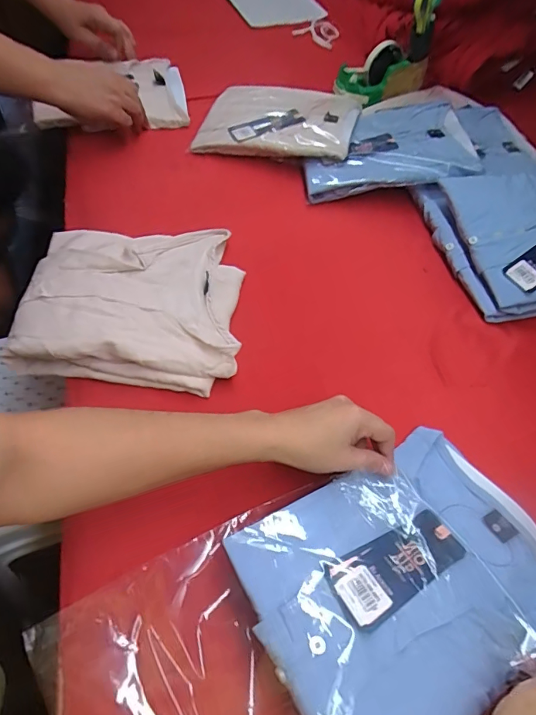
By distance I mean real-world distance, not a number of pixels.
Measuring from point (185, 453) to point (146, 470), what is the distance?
0.107ft

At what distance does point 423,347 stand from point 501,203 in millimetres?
241

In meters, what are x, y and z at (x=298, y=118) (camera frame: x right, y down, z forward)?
(0.049, -0.388, 0.715)

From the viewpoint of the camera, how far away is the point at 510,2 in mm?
796

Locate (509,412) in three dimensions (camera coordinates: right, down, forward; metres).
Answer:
(0.275, 0.063, 0.501)

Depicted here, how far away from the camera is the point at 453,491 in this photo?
0.413m

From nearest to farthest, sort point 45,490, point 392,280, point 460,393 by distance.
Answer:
point 45,490, point 460,393, point 392,280

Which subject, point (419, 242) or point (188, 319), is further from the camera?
point (419, 242)

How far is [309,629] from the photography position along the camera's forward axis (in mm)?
316

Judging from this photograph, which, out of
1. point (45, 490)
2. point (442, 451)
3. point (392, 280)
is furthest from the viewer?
point (392, 280)

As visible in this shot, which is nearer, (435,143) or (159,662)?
(159,662)

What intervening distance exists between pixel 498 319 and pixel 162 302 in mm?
417

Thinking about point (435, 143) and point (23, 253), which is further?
point (23, 253)

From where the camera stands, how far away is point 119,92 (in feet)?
2.166

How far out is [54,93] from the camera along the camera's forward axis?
603 millimetres

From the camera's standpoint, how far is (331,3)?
1108 mm

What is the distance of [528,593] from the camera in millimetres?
363

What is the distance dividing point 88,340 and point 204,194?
0.357m

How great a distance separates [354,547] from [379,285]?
1.112 feet

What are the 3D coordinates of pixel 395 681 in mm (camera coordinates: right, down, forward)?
(90, 229, 312)

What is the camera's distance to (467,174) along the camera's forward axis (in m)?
0.631

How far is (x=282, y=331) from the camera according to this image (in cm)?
52.4

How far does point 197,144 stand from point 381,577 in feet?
2.197
